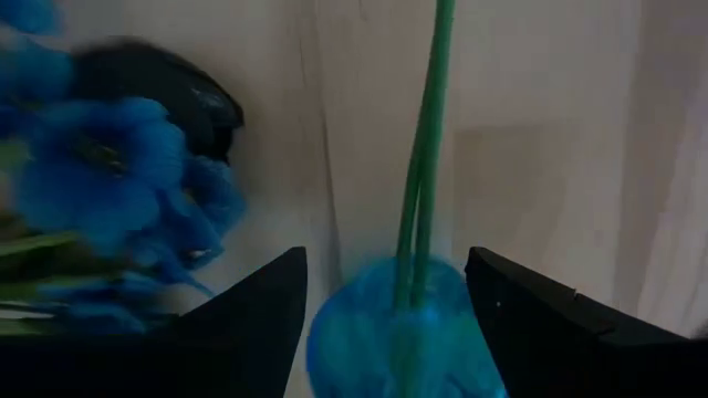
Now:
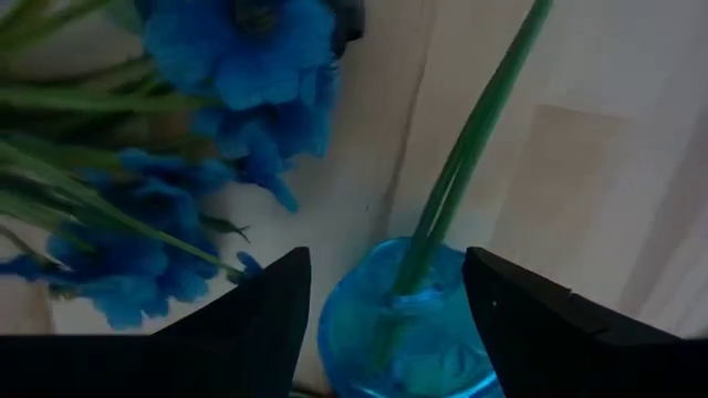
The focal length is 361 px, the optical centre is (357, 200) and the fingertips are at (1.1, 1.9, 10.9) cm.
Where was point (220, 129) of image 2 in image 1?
[124, 246]
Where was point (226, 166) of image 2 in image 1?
[142, 275]
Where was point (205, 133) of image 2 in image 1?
[106, 256]
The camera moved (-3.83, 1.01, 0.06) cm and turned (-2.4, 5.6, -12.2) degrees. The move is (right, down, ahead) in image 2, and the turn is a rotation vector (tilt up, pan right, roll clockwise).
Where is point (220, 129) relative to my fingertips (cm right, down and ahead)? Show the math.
In image 1: (124, 246)
Lens distortion: small
Without the rotation = (124, 246) rotated by (2.4, -5.6, 12.2) degrees = (68, 176)
Disparity in x = 68 - 220 = -152 px
Pixels from centre = 68 - 357 = -289 px
Depth = (focal length * move right - pixels from centre * move ahead) / disparity = (361 * (-3.83) - (-289) * 0.06) / (-152) = (-1382.63 - (-17.34)) / (-152) = -1365.29 / (-152) = 9.0 cm
Right of the camera = (x - centre x) * depth / focal length = (220 - 357) * 9.0 / 361 = -3.4 cm
Down from the camera = (y - centre y) * depth / focal length = (129 - 200) * 9.0 / 361 = -1.8 cm
Offset = (right, down, depth) - fingertips = (-3.4, -1.8, 9.0) - (1.1, 1.9, 10.9) = (-4.5, -3.7, -1.9) cm
Between the fingers? no
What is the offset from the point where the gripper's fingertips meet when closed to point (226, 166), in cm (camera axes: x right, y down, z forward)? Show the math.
In image 1: (142, 275)
Lens distortion: small
Without the rotation = (142, 275) rotated by (2.4, -5.6, 12.2) degrees = (82, 210)
Disparity in x = 82 - 226 = -144 px
Pixels from centre = 82 - 357 = -275 px
Depth = (focal length * move right - pixels from centre * move ahead) / disparity = (361 * (-3.83) - (-275) * 0.06) / (-144) = (-1382.63 - (-16.5)) / (-144) = -1366.13 / (-144) = 9.5 cm
Right of the camera = (x - centre x) * depth / focal length = (226 - 357) * 9.5 / 361 = -3.4 cm
Down from the camera = (y - centre y) * depth / focal length = (166 - 200) * 9.5 / 361 = -0.9 cm
Offset = (right, down, depth) - fingertips = (-3.4, -0.9, 9.5) - (1.1, 1.9, 10.9) = (-4.5, -2.8, -1.4) cm
Between the fingers? no
